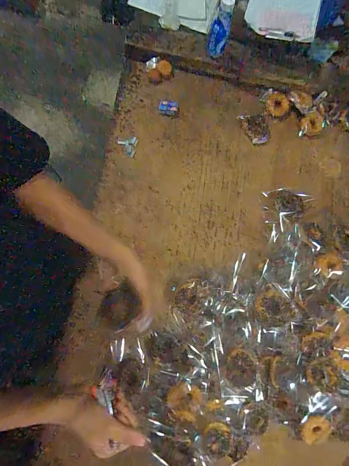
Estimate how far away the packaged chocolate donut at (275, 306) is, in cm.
79.2
